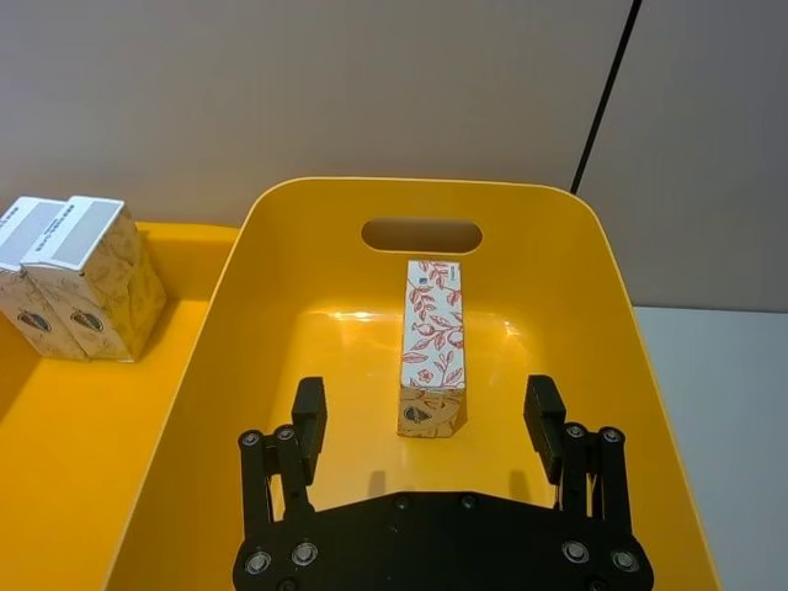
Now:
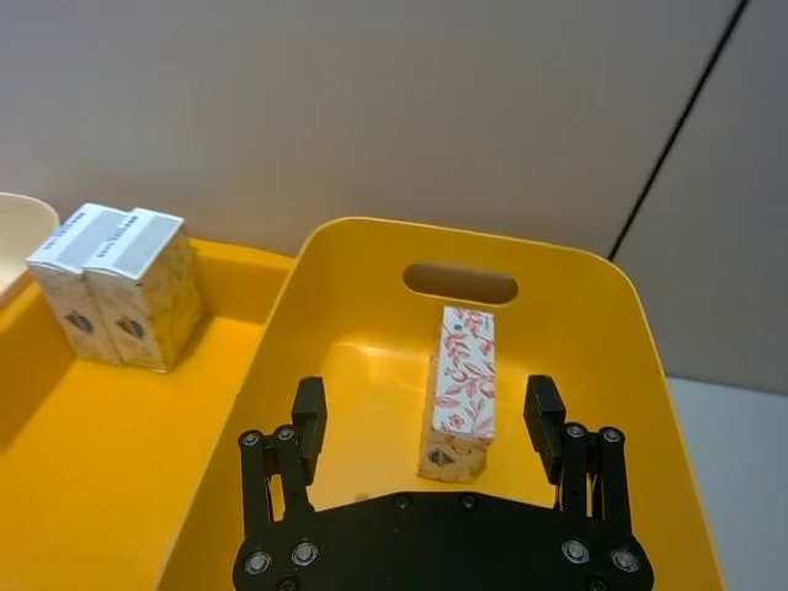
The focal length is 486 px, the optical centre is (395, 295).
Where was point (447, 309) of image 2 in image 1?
[411, 263]
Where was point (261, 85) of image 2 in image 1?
[177, 46]
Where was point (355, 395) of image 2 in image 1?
[329, 362]
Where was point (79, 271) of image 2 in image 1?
[18, 268]
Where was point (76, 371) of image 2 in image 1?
[42, 371]
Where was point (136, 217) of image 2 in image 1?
[73, 205]
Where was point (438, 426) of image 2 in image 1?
[408, 383]
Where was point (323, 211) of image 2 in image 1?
[269, 176]
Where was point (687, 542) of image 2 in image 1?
[659, 469]
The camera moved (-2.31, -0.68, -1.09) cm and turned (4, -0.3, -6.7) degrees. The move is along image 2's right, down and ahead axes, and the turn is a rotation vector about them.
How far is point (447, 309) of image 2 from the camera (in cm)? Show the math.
Same point in image 1: (411, 263)
Lens distortion: small
Without the rotation = (411, 263) rotated by (-4, 0.3, 6.7) degrees = (415, 299)
Shift in x = 415 - 447 = -32 px
Pixels from centre = 415 - 395 = 20 px
Depth = (focal length * move right - pixels from centre * move ahead) / shift = (486 * (-2.31) - 20 * (-1.09)) / (-32) = (-1122.66 - (-21.8)) / (-32) = -1100.86 / (-32) = 34.4 cm
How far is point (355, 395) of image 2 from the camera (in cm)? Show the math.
Same point in image 1: (329, 362)
Lens distortion: small
Without the rotation = (329, 362) rotated by (-4, 0.3, 6.7) degrees = (321, 389)
Shift in x = 321 - 355 = -34 px
Pixels from centre = 321 - 395 = -74 px
Depth = (focal length * move right - pixels from centre * move ahead) / shift = (486 * (-2.31) - (-74) * (-1.09)) / (-34) = (-1122.66 - 80.66) / (-34) = -1203.32 / (-34) = 35.4 cm
